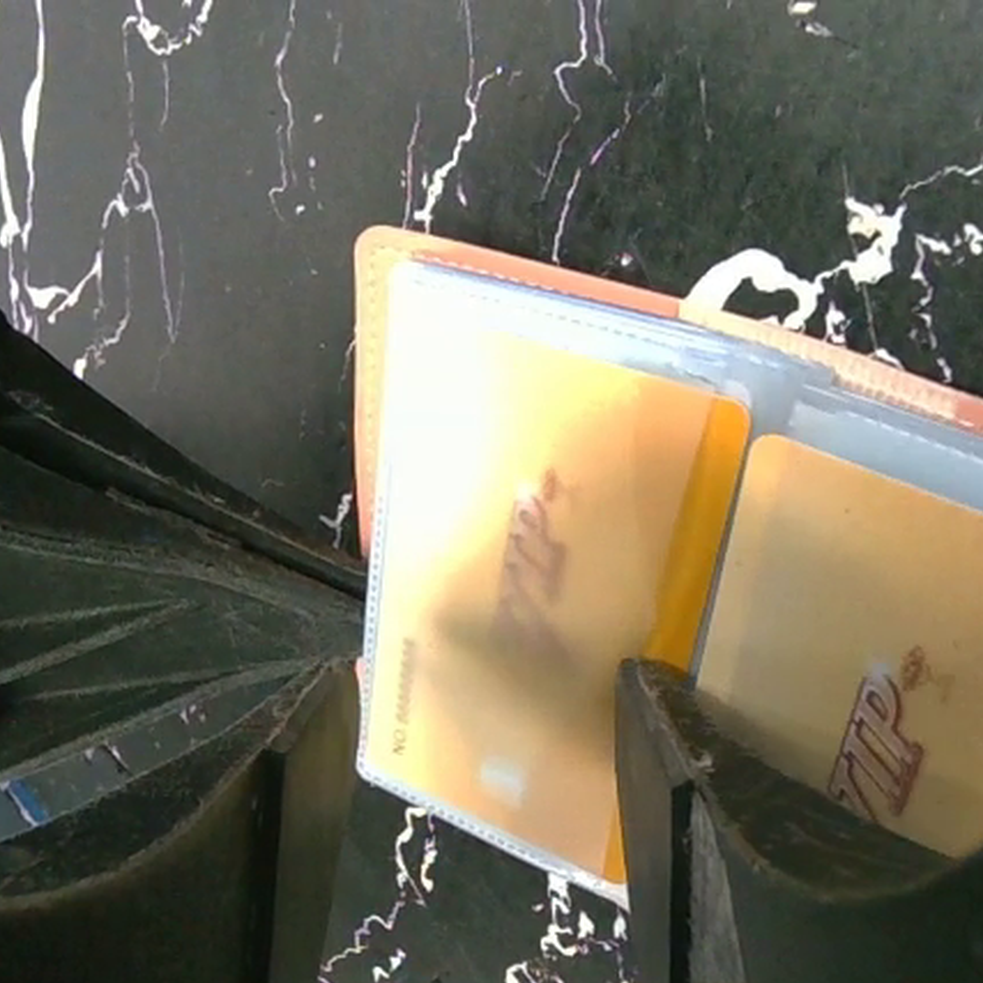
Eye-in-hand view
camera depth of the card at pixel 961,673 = 4 in.
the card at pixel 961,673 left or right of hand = Right.
